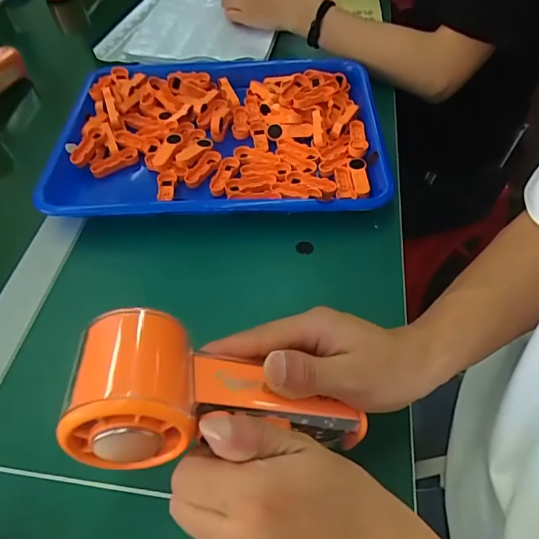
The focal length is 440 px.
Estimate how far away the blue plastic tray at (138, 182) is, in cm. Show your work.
Edges: (33, 191), (394, 180)
Actual size ≈ 38.6 cm
Size in the image = √((394 - 33)² + (191 - 180)²) = 361 px
Distance from the camera = focal length · actual size / size in the image = 440 · 38.6 / 361 = 47.0 cm
